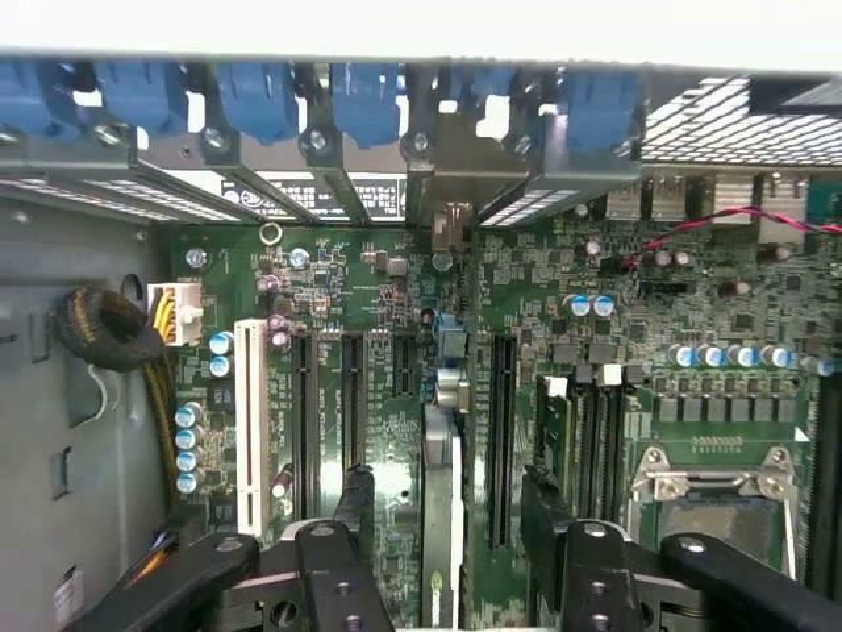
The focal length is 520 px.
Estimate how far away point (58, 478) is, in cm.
15.5
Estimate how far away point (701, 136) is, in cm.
14.6
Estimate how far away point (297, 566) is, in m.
0.091
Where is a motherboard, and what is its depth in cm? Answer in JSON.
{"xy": [653, 374], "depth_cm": 21.9}
